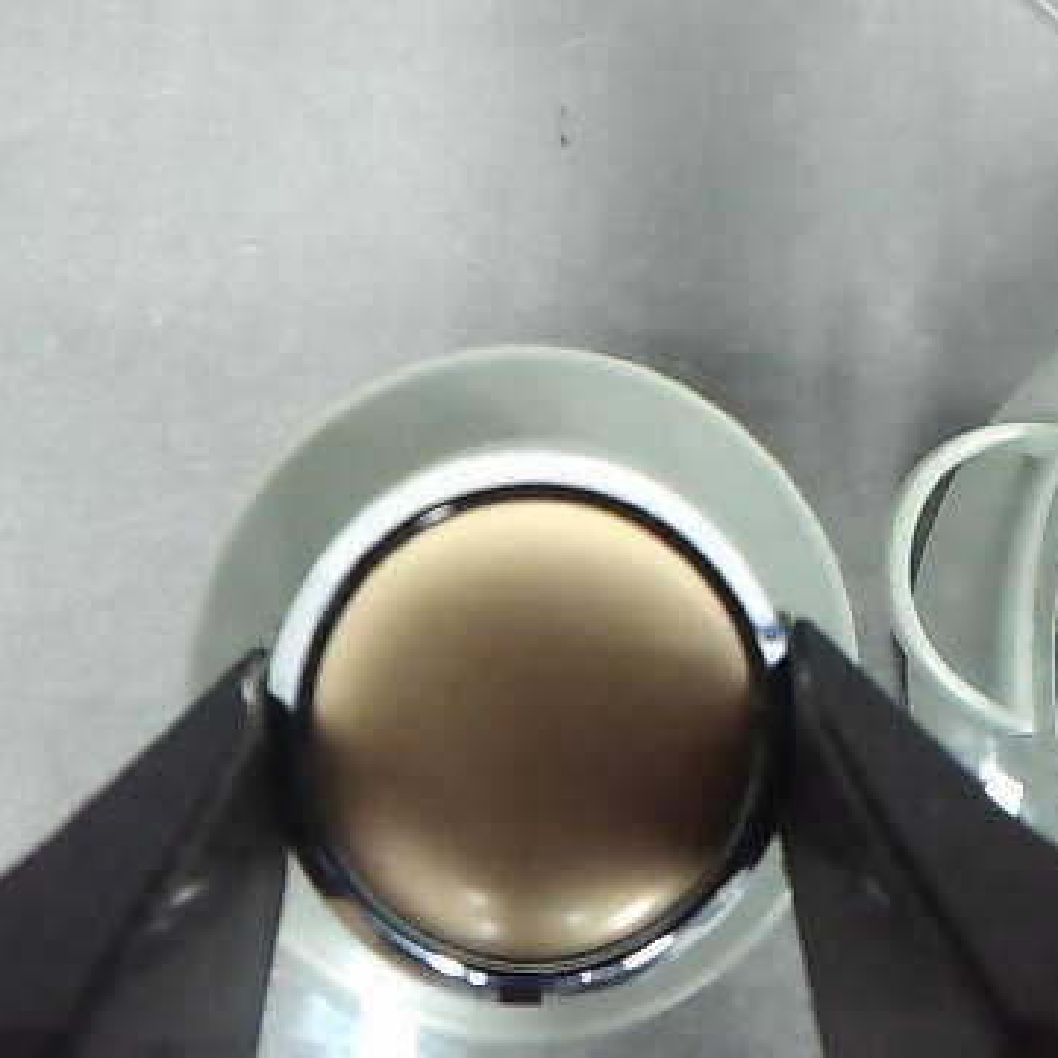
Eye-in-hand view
Seen from the camera, the lid knob lies at a depth of 11.0 centimetres.
From the image, the width of the lid knob is estimated at 4.2 centimetres.
